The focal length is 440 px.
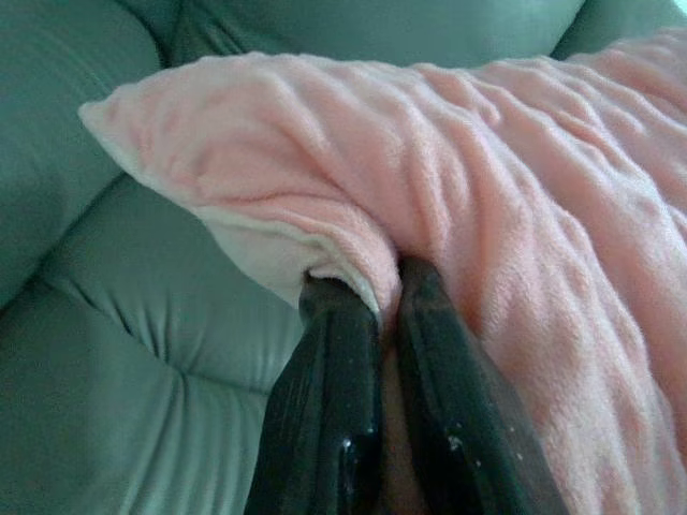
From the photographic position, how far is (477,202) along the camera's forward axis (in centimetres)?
10.0

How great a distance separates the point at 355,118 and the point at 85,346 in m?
0.38

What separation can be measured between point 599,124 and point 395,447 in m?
0.14

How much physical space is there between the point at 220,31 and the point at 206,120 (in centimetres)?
53.9

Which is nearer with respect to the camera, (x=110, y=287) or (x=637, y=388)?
(x=637, y=388)

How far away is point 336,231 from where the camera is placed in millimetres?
88

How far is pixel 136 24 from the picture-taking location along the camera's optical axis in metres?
0.58

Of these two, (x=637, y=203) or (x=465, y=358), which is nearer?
(x=465, y=358)

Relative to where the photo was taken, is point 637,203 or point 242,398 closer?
point 637,203

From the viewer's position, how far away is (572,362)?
0.08m

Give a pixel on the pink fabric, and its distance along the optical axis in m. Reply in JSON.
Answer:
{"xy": [515, 216], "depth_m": 0.097}

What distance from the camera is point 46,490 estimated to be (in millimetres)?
308

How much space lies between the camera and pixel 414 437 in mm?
64

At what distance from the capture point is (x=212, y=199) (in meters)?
0.11

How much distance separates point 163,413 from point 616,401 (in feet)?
1.27

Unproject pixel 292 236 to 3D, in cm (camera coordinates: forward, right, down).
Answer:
(9.5, -1.2, -0.5)

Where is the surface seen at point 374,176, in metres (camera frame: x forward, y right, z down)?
(0.099, 0.006, -0.019)

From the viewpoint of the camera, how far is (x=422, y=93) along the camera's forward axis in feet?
0.42
